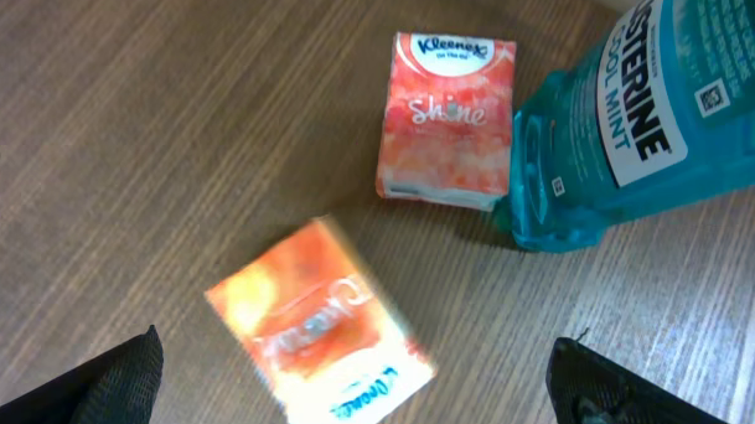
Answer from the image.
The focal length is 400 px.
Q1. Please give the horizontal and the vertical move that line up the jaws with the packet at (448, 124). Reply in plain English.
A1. Go 3.8 centimeters right and 3.4 centimeters up.

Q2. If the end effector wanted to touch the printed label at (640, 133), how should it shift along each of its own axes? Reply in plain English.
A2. The fingertips will meet the printed label at (640, 133) after a gripper-frame move of 7.6 centimeters right, 4.5 centimeters up and 3.3 centimeters forward.

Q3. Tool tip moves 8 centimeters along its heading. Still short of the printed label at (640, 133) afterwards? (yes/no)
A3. No

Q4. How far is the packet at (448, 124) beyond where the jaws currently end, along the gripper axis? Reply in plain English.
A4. That'd be 9.4 centimeters.

